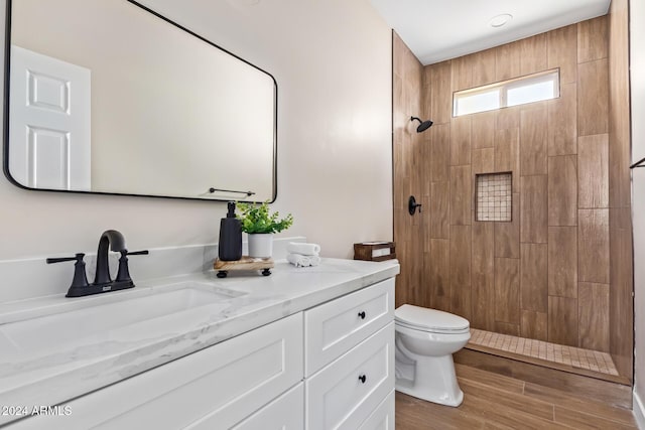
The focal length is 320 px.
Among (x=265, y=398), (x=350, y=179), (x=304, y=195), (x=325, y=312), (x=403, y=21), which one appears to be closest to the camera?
(x=265, y=398)

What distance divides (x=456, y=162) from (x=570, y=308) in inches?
60.4

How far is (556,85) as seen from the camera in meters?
2.71

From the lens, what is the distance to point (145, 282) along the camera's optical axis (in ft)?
3.38

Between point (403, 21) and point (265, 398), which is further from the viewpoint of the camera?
point (403, 21)

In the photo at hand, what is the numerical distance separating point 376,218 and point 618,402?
1.81 meters

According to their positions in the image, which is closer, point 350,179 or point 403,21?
point 350,179

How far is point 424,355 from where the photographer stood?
2053 millimetres

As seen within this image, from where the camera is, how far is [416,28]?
106 inches

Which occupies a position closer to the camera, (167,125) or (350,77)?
(167,125)

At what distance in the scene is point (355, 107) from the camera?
2.21m

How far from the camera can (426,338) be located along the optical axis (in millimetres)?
1964

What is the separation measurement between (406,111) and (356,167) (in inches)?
43.0

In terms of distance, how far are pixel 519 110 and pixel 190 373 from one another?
3195mm

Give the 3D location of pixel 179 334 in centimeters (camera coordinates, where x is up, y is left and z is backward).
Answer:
(-22, 26, -58)

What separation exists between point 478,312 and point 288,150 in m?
2.43

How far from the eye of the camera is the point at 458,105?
10.4 feet

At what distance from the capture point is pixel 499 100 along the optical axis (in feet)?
9.70

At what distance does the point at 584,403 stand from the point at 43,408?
2.60m

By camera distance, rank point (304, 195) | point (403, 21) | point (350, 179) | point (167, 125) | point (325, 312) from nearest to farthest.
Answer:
point (325, 312) < point (167, 125) < point (304, 195) < point (350, 179) < point (403, 21)

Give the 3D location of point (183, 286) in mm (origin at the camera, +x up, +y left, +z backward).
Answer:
(-230, 446, -1041)

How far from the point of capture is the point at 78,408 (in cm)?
46

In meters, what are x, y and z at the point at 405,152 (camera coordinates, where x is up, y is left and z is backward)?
(0.56, -0.75, -2.91)
